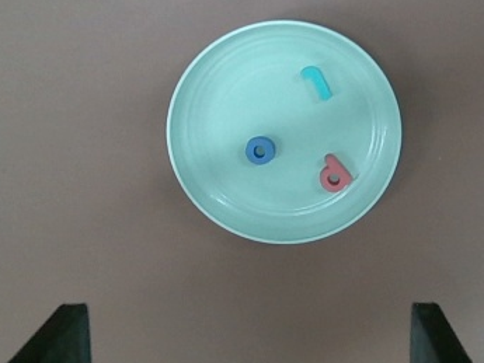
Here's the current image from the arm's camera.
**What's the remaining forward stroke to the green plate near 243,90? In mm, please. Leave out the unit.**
311

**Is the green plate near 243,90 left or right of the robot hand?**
left

